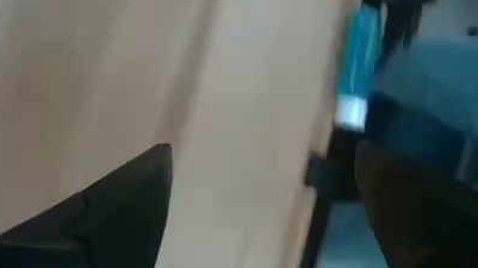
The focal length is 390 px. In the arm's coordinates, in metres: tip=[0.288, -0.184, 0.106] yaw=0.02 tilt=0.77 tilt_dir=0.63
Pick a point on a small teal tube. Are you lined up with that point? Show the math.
Small teal tube: at (362, 68)
Going straight down, the gripper lands at: (115, 129)
Offset right in the picture ≈ 0.192 m
Offset up in the picture ≈ 0.040 m
Picture right, in the arm's axes = (cos(yaw), sin(yaw)) = (cos(0.02), sin(0.02)) = (1.000, 0.020)
Picture up, in the arm's axes = (-sin(yaw), cos(yaw)) = (-0.020, 1.000)
Move = offset right × picture right + offset up × picture up = 0.192 × (1.000, 0.020) + 0.040 × (-0.020, 1.000) = (0.191, 0.044) m
Goal = tip + move = (0.288, -0.184) + (0.191, 0.044) = (0.479, -0.140) m
Distance to move = √(0.191² + 0.044²) = 0.196 m
Lined up (within 0.02 m)? 0.196 ≥ 0.02, so no
